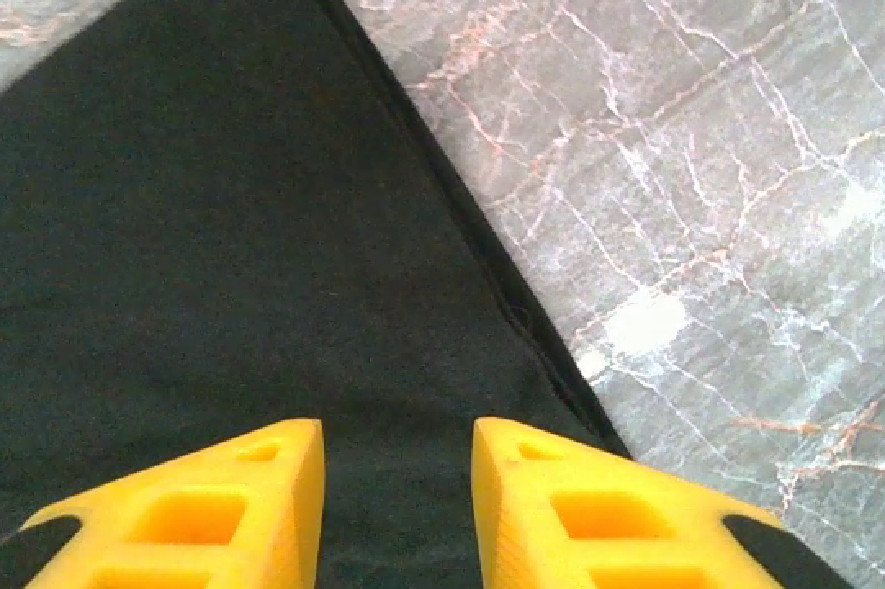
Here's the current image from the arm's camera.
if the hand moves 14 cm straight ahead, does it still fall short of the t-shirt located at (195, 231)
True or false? False.
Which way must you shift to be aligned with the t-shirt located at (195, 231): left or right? left
